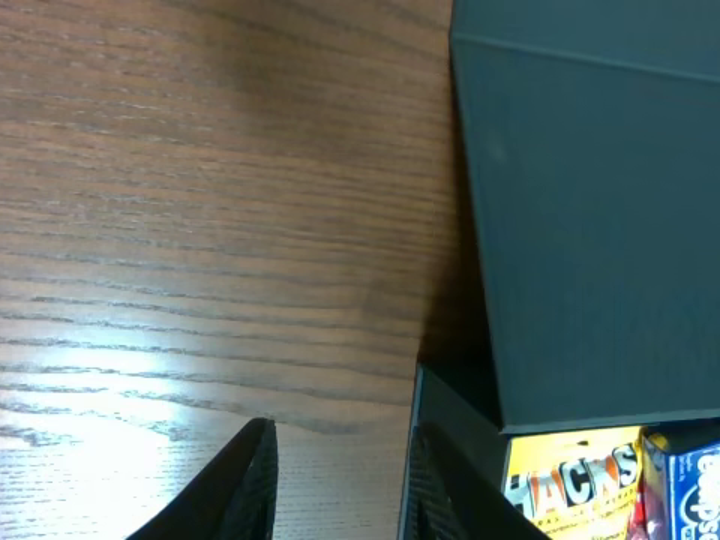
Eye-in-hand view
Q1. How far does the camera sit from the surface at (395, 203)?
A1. Relative to the camera, the surface at (395, 203) sits at a depth of 24.4 cm.

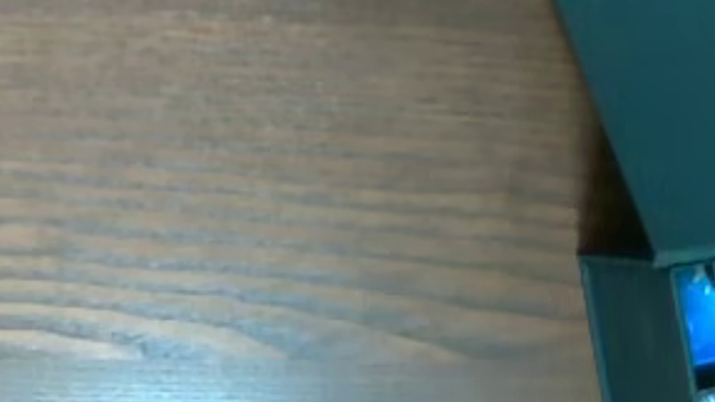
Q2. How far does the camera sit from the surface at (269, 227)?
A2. Relative to the camera, the surface at (269, 227) sits at a depth of 33.9 cm.

